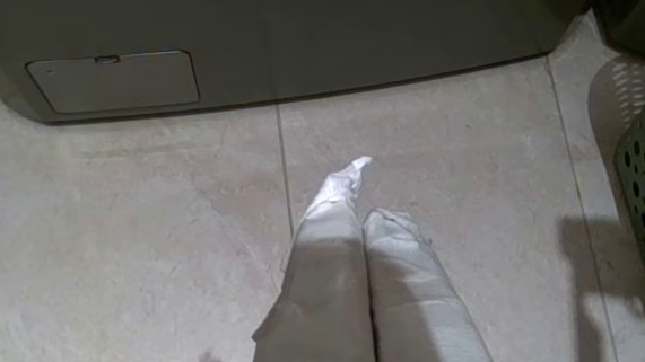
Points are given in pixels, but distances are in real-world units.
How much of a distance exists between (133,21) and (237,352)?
1.241 ft

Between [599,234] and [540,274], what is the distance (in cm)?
9.1

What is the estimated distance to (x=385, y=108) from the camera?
3.103 feet

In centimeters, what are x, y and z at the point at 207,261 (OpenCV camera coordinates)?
(-13.9, 9.7, 87.4)

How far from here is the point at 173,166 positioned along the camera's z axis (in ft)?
2.99

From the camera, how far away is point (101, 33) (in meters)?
0.73

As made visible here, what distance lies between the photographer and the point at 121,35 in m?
0.74

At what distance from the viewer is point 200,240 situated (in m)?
0.88

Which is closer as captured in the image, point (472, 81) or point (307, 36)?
point (307, 36)

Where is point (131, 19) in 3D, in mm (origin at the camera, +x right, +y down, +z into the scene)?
(-182, -152, 710)

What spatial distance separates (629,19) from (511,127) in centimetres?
18.7

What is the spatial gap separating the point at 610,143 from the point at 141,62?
578 mm

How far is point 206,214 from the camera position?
892 millimetres

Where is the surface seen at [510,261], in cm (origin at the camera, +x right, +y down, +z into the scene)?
(22.3, 9.7, 88.1)

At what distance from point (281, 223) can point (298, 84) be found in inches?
6.60

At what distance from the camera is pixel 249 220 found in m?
0.89

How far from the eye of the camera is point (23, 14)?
0.68m

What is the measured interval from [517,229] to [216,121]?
39.5 centimetres

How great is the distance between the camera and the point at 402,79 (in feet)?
3.09
